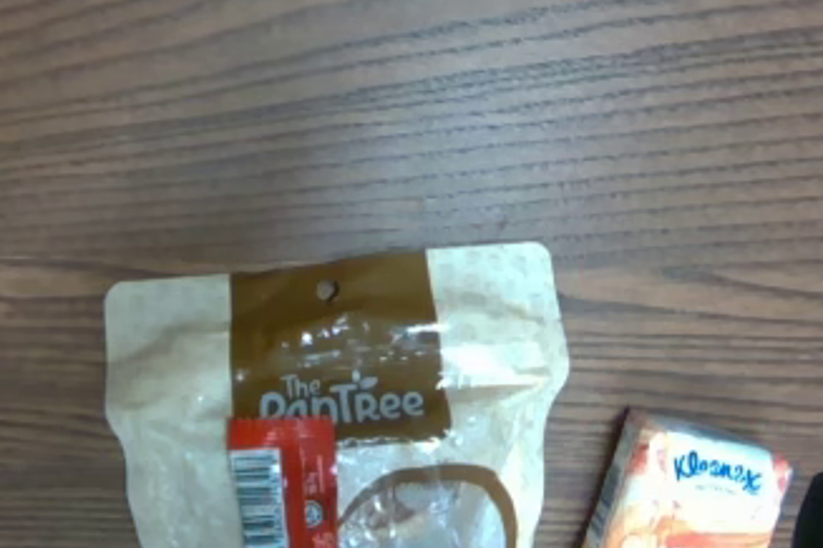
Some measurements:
1. How far must the arm move sideways so the gripper is aligned with the red snack packet @ (283,451)?
Left: 1.9 cm.
2. Range to the red snack packet @ (283,451)?
1: 44.3 cm
2: 14.5 cm
3: 77.3 cm
4: 25.3 cm
4
